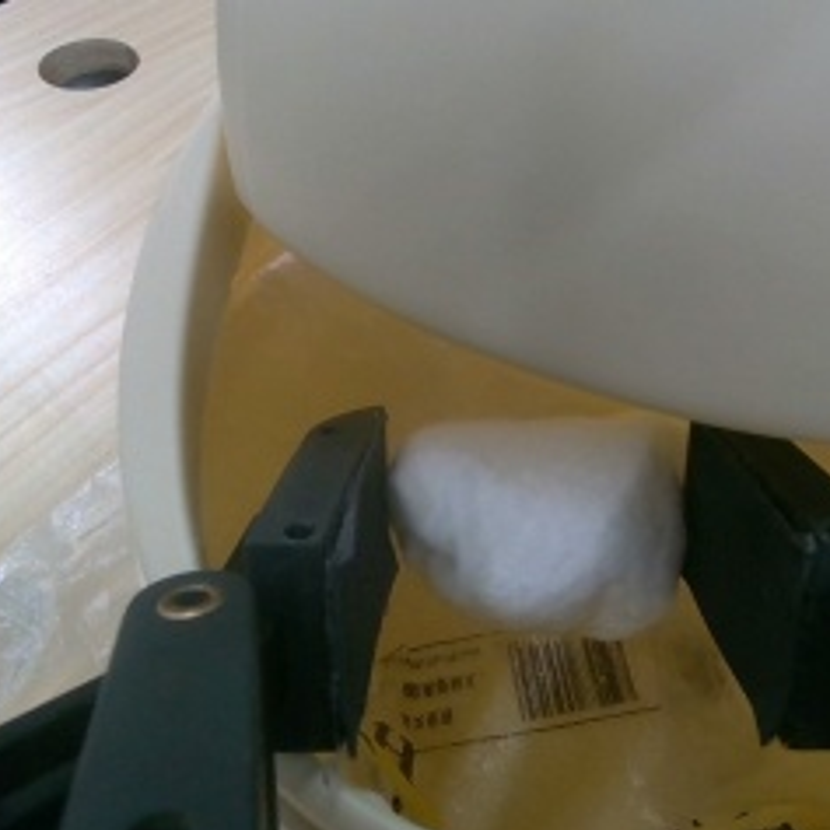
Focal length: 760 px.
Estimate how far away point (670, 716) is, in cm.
21.7
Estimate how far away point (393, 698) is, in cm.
21.7
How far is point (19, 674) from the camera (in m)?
0.212
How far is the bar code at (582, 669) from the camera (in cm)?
23.2
